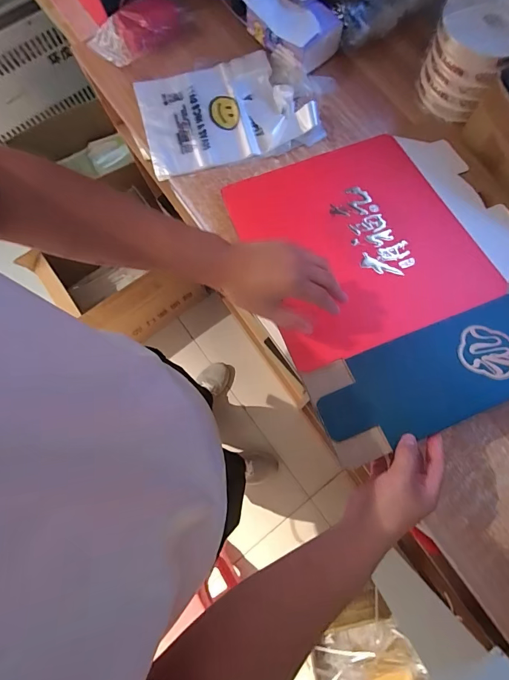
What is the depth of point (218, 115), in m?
0.597
